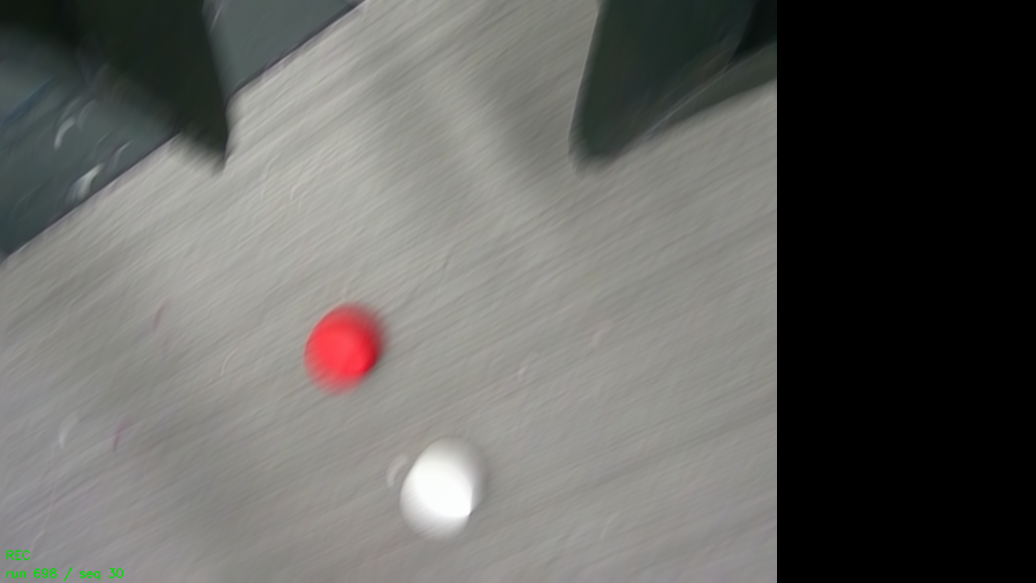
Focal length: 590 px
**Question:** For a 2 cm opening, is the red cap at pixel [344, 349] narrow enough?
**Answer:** no

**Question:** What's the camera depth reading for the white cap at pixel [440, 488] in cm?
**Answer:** That's 25.8 cm.

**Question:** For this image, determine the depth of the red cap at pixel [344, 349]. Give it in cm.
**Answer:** Approximately 26.4 cm.

